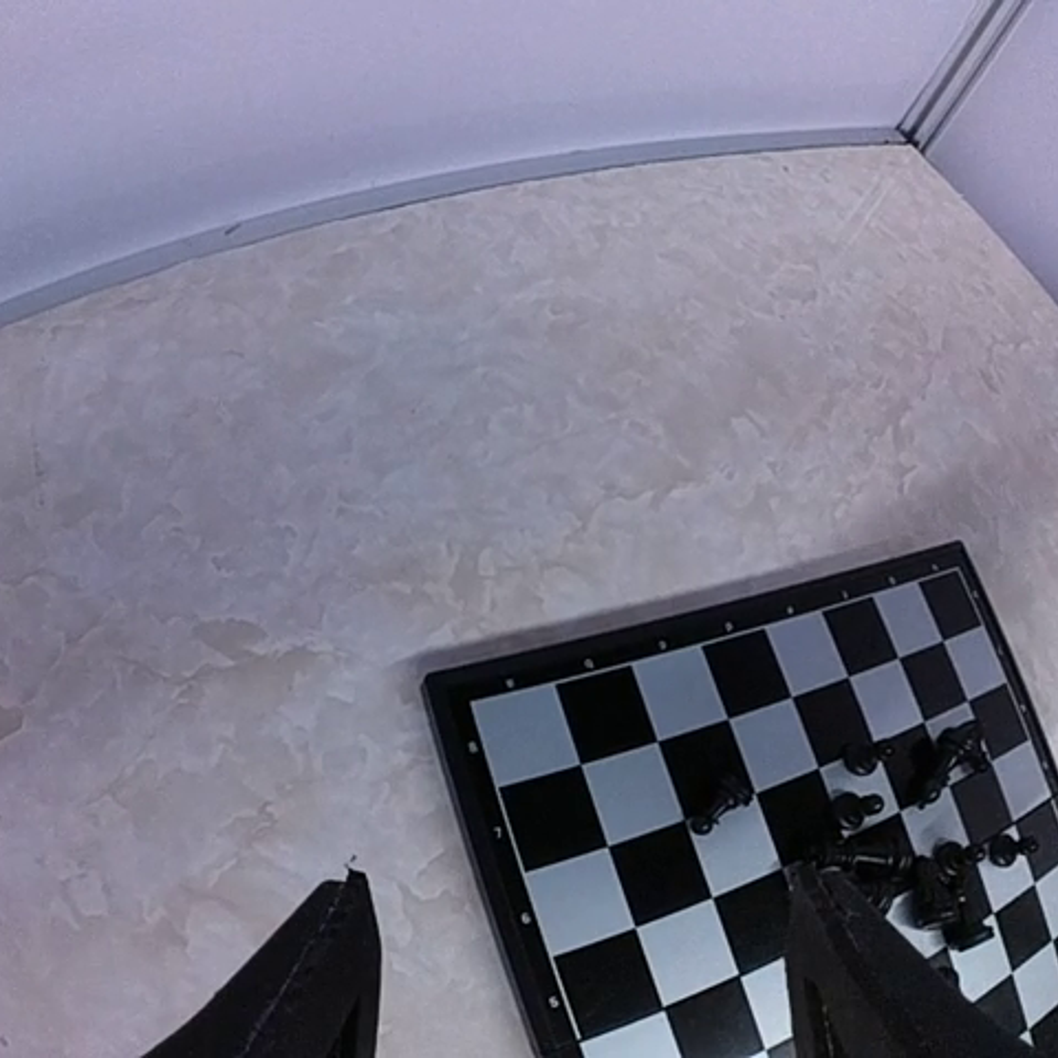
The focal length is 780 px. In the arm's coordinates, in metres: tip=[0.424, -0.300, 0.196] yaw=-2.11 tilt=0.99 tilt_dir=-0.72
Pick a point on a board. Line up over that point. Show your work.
Board: pixel (640, 926)
Spot straight below the gripper: (444, 924)
Gap right in the picture ≈ 0.068 m
Gap up in the picture ≈ -0.001 m
Picture right, in the arm's axes = (cos(yaw), sin(yaw)) = (cos(-2.11), sin(-2.11)) = (-0.513, -0.858)
Picture up, in the arm's axes = (-sin(yaw), cos(yaw)) = (0.858, -0.513)
Move = gap right × picture right + gap up × picture up = 0.068 × (-0.513, -0.858) + (-0.001) × (0.858, -0.513) = (-0.036, -0.058) m
Target = tip + move = (0.424, -0.300) + (-0.036, -0.058) = (0.388, -0.358) m
Length of the move = √((-0.036)² + (-0.058)²) = 0.068 m
Lined up already (within 0.02 m)? 0.068 ≥ 0.02, so no
